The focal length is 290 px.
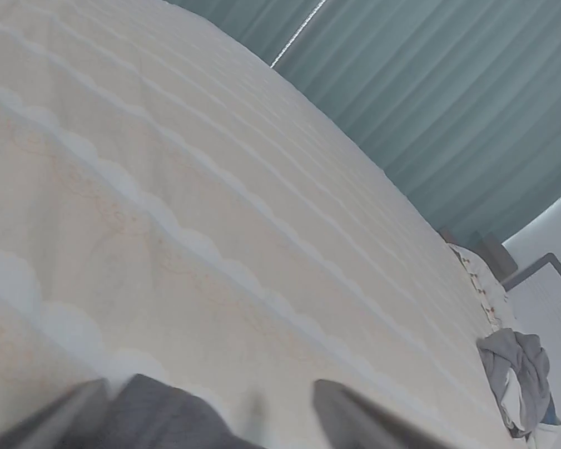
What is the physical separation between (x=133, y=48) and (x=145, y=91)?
117mm

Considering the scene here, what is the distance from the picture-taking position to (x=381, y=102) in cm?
146.0

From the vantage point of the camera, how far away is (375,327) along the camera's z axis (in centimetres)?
24.1

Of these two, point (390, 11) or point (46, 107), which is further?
point (390, 11)

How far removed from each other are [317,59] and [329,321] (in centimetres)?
150.8

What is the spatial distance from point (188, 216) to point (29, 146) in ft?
0.304

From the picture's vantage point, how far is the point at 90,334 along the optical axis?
0.079 m

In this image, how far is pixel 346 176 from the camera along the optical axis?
539mm

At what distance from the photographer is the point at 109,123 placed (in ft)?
0.518

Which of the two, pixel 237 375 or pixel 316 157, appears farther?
pixel 316 157

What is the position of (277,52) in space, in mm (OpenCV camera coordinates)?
(20, -889, 1398)

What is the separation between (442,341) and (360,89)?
137.4 centimetres

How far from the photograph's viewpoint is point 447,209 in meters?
1.716

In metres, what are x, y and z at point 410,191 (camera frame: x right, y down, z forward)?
(0.765, -0.198, 1.683)

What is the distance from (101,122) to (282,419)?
19.6 cm

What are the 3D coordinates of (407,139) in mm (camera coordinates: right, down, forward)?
(700, -456, 1541)

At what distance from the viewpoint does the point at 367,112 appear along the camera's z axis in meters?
1.496

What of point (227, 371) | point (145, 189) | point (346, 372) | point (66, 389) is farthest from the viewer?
point (346, 372)

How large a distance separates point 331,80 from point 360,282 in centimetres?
142.3

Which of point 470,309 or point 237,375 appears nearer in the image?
point 237,375

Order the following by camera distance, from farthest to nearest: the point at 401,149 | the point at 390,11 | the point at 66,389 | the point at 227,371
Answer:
the point at 401,149
the point at 390,11
the point at 227,371
the point at 66,389

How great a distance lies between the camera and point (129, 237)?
0.117 metres

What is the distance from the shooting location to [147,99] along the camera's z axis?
21.4cm
